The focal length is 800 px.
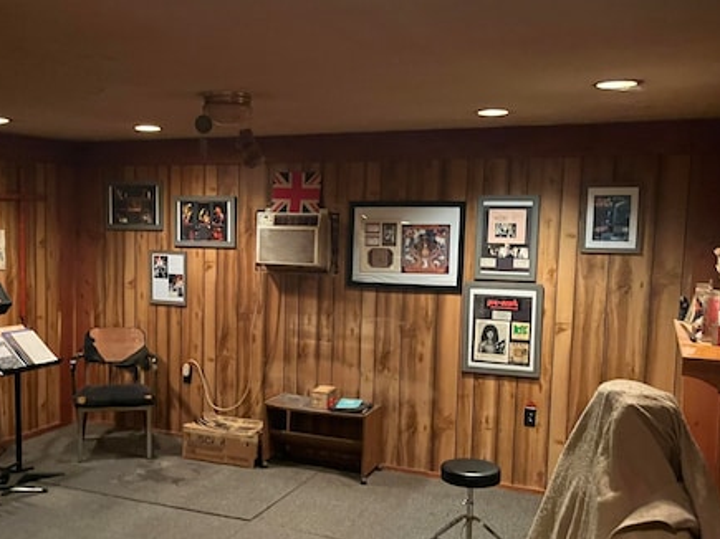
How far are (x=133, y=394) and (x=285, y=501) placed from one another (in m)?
1.33

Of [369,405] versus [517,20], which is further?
[369,405]

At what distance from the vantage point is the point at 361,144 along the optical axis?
510 cm

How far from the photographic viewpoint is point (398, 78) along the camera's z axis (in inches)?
121

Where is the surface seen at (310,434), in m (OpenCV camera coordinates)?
(-0.33, 1.10, 5.25)

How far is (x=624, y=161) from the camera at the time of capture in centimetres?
461

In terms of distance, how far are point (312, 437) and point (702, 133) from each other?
113 inches

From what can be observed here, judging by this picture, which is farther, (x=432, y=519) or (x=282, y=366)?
(x=282, y=366)

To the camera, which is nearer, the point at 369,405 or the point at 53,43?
the point at 53,43

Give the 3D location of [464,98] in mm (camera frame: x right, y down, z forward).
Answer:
(456, -757, 3610)

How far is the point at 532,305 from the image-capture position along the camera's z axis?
4.79 m

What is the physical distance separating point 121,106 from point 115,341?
226cm

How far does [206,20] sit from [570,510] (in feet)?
7.24

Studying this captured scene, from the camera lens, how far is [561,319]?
476cm

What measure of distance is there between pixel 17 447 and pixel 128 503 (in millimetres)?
990

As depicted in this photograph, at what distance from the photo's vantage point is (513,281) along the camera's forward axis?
15.8 feet

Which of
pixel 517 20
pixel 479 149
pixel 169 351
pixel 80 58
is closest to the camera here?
pixel 517 20

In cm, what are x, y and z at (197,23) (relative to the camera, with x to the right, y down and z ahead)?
(-45, -68, 219)

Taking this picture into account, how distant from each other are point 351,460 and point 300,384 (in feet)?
2.07

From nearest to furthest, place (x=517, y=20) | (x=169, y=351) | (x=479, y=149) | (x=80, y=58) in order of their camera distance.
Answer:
(x=517, y=20) < (x=80, y=58) < (x=479, y=149) < (x=169, y=351)

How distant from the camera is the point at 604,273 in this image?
467 centimetres

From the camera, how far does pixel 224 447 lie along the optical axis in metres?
5.15

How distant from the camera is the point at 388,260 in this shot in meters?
5.10
